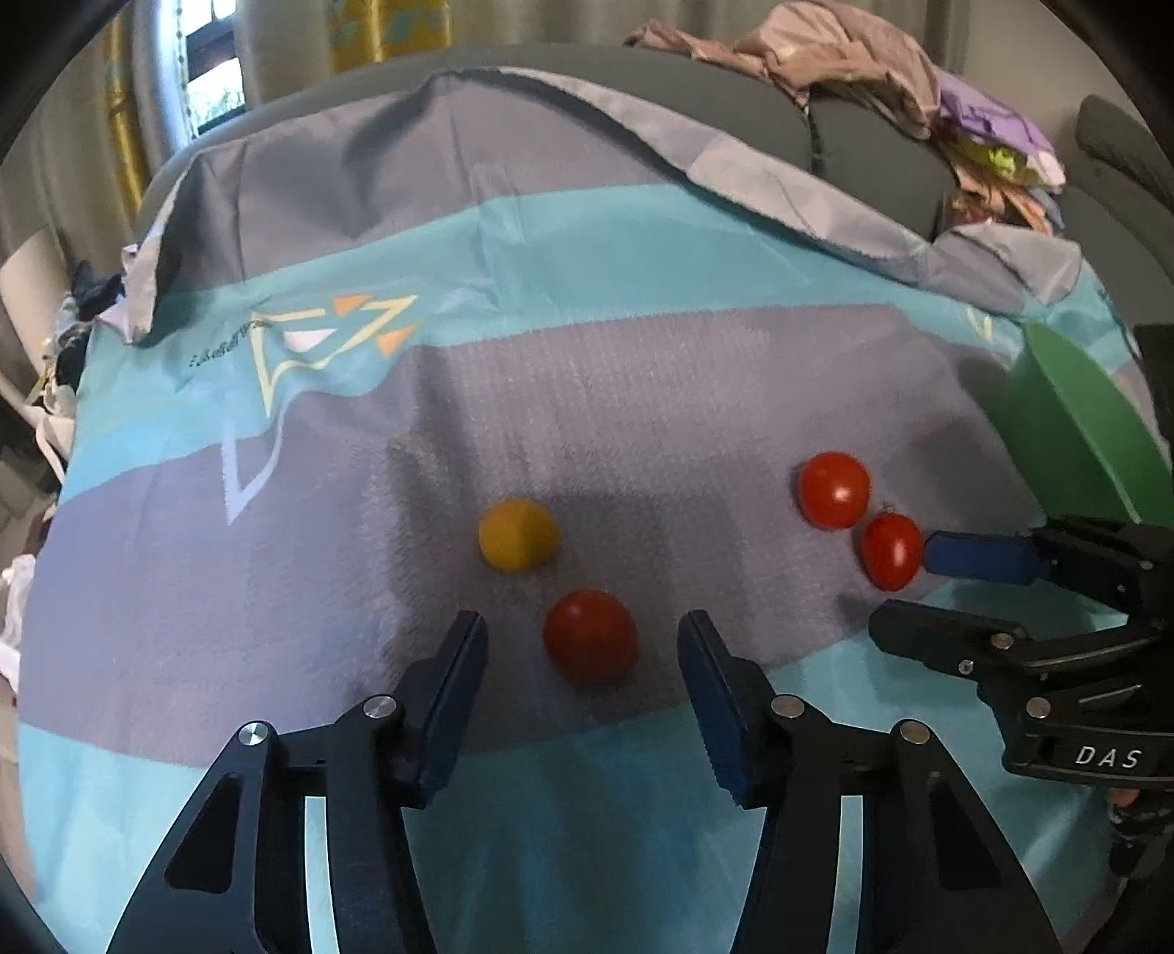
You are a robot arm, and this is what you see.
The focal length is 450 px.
Please work out how wide the small yellow fruit is. Use mm.
Answer: 27 millimeters.
Estimate how far from the lens the red tomato is. Use mm.
Answer: 123 millimeters.
